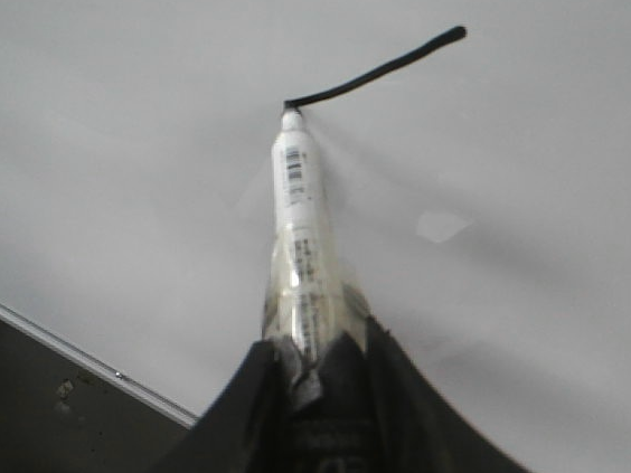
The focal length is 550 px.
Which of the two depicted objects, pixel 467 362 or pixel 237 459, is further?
pixel 467 362

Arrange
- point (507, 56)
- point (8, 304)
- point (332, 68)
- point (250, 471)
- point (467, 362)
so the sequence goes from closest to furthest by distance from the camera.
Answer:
point (250, 471) → point (507, 56) → point (332, 68) → point (467, 362) → point (8, 304)

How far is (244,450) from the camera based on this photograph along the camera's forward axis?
74mm

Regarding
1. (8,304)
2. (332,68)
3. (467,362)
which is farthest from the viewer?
(8,304)

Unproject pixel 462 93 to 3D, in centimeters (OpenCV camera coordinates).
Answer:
(4.2, -4.1, 15.8)

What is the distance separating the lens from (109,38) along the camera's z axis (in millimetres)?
205

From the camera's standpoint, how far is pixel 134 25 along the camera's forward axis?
0.197 metres

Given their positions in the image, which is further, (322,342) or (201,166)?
(201,166)

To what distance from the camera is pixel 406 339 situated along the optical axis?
0.736 feet

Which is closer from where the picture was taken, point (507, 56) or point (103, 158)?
point (507, 56)

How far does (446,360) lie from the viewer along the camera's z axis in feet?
0.726

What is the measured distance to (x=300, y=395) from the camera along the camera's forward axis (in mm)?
90

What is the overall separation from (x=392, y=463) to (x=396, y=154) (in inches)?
4.70

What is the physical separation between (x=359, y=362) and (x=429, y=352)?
0.427 feet

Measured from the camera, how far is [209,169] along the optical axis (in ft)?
0.716

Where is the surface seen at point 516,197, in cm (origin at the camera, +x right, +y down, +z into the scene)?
(6.1, -1.2, 16.8)

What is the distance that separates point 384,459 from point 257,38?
0.465 ft

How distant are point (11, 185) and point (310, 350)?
9.66 inches

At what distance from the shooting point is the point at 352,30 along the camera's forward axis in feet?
0.534

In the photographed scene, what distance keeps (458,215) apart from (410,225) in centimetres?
1.8

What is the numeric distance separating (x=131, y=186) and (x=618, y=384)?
20.5 centimetres

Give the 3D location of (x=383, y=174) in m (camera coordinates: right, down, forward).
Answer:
(0.023, -0.021, 0.185)

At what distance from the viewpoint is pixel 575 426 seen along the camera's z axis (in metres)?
0.208
